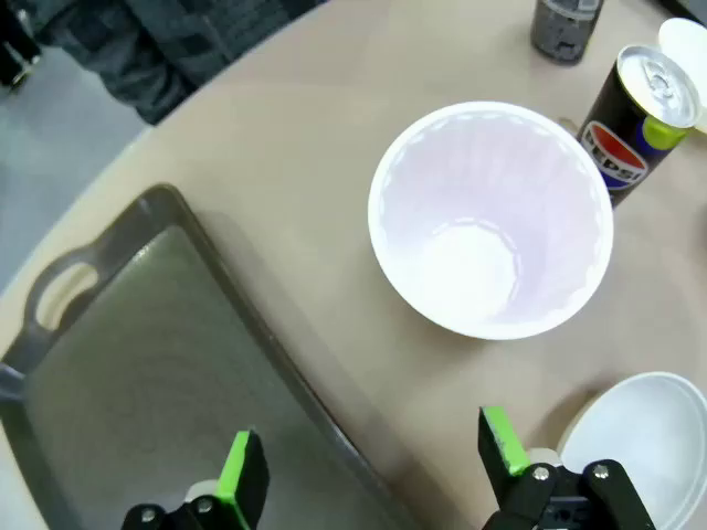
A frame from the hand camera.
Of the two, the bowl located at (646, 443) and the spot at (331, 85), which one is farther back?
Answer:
The spot at (331, 85)
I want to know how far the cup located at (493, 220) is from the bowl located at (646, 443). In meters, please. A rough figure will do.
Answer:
About 0.18 meters
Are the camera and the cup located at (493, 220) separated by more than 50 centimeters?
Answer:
No
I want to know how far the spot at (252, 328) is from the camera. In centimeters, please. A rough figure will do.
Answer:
About 23 centimeters
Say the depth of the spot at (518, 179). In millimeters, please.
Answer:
About 209 millimeters
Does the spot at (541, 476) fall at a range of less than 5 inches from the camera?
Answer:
Yes
